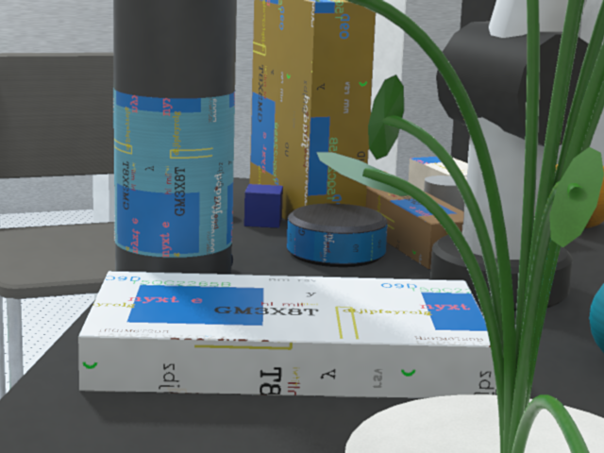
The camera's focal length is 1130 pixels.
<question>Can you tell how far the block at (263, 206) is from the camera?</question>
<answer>Roughly 1046 millimetres from the viewpoint.</answer>
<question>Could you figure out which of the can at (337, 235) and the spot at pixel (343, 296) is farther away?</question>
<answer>The can at (337, 235) is further.</answer>
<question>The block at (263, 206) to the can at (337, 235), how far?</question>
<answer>I'd say 135 millimetres.</answer>
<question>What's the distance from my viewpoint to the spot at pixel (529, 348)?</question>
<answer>Depth: 365 millimetres.</answer>
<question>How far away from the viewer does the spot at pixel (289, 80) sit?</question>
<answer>It's 1045 millimetres away.</answer>
